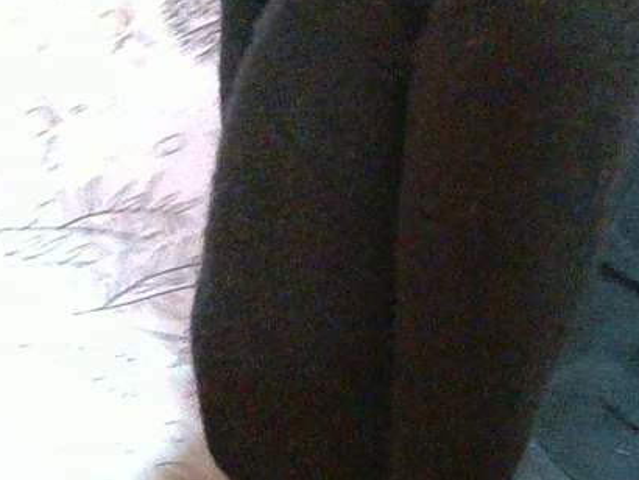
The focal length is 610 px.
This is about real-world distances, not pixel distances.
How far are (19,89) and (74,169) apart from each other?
21 millimetres

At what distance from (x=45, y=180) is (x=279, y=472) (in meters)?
0.107

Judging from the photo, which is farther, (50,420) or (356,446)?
(50,420)

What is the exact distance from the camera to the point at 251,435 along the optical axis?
73 mm

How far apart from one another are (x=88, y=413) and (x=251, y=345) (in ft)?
0.338

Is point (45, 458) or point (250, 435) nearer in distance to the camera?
point (250, 435)

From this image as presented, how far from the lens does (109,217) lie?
0.152 metres

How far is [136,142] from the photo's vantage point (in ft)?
0.490

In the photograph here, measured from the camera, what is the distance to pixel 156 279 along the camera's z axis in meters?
0.154

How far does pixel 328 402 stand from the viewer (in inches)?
2.80

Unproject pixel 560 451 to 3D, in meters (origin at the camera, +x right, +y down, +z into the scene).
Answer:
(0.061, 0.053, 0.145)

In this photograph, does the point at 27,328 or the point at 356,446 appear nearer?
the point at 356,446

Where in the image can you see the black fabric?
[405, 284]

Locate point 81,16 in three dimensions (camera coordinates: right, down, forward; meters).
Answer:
(-0.053, -0.050, 0.146)

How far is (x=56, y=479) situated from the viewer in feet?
0.526

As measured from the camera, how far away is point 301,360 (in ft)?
0.238

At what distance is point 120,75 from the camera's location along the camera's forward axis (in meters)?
0.147
